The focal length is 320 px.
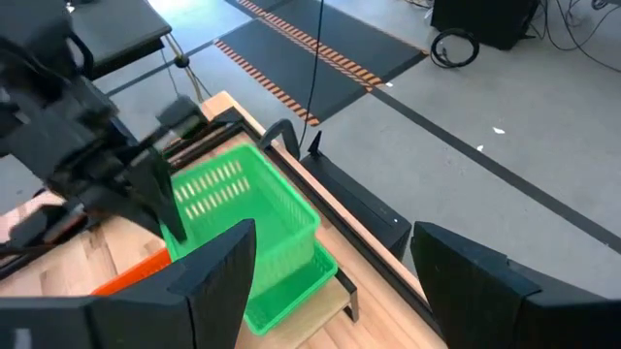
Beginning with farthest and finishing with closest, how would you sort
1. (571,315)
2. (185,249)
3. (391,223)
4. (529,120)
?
(529,120) > (391,223) > (185,249) > (571,315)

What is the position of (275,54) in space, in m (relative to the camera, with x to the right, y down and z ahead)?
(-0.255, -0.955, 2.464)

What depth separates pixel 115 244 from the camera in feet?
2.163

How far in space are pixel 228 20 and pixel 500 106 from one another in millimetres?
2392

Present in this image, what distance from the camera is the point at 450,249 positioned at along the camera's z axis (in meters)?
0.082

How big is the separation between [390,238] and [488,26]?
1.957 metres

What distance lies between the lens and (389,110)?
1938 millimetres

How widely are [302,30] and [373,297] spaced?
255.4 cm

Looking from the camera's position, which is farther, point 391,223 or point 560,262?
point 560,262

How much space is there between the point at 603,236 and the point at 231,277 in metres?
1.808

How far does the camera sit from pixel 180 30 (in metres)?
2.923

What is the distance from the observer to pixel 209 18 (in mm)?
2989

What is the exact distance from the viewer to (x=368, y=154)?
1.747 m

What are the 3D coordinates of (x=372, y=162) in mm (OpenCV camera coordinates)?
(351, -76, 1712)

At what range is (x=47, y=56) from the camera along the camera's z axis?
0.229 metres

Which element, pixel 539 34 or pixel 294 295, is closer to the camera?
pixel 294 295

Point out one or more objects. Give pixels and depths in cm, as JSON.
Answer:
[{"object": "shelved green basket", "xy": [292, 284], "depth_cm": 39.3}]

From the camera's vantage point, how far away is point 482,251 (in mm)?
80
